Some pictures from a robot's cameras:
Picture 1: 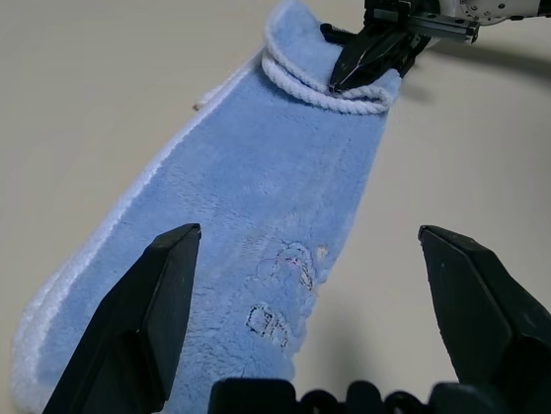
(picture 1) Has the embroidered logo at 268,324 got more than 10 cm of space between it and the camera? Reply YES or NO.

YES

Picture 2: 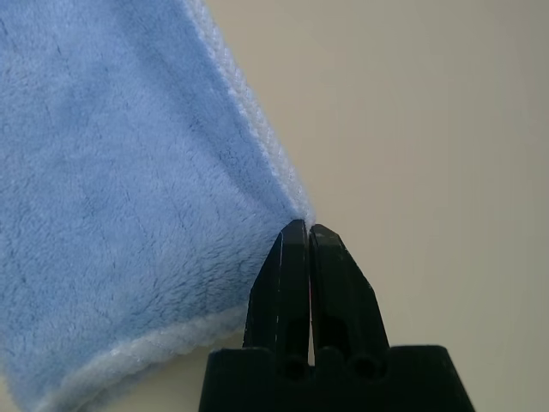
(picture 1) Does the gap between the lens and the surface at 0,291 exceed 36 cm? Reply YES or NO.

NO

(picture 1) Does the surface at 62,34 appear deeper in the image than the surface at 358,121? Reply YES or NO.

YES

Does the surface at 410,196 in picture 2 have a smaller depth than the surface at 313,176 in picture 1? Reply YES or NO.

YES

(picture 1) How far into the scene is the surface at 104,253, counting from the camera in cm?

17.1

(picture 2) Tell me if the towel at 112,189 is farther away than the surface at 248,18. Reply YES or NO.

NO

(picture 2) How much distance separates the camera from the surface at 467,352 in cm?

18.5

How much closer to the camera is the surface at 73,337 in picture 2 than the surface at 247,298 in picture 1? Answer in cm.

5.9

